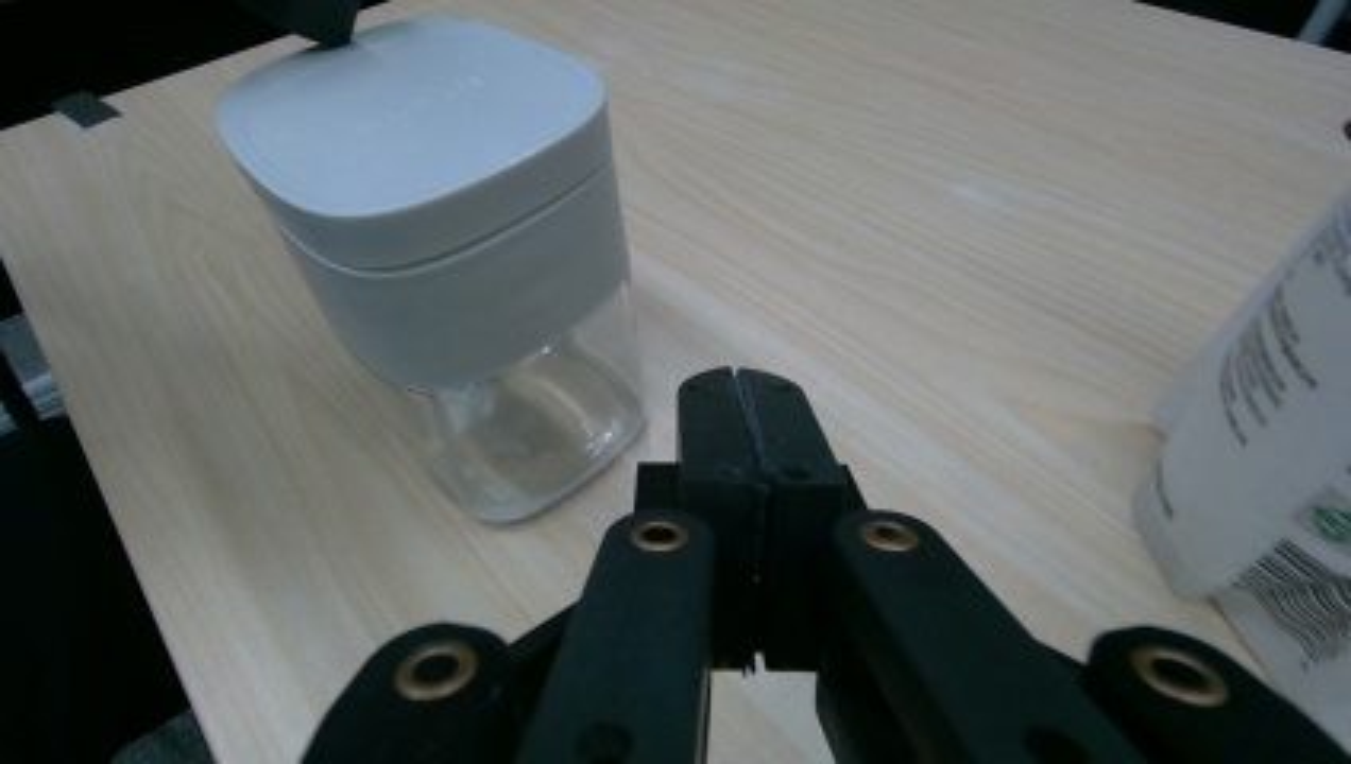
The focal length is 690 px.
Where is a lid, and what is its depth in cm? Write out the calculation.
Position in the image: (406, 135)
Opposite edges: (259, 191), (597, 78)
Size in pixels = √((597 - 259)² + (191 - 78)²) = 356 px
Physical size ≈ 7.3 cm
Depth = focal length × physical size / size in pixels = 690 × 7.3 / 356 = 14.1 cm
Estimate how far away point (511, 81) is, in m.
0.156
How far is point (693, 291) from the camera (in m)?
0.277
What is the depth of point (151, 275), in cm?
29.8
